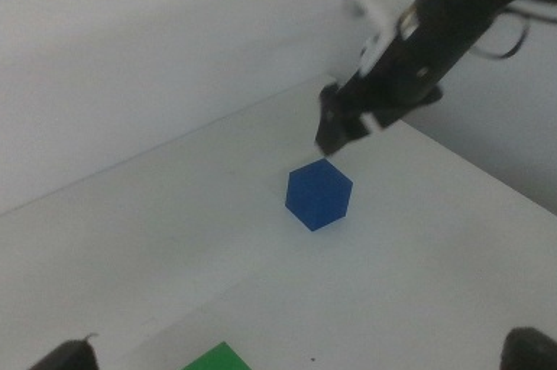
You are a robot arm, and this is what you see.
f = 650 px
Question: Find the true width of the blue cube.
Answer: 7.7cm.

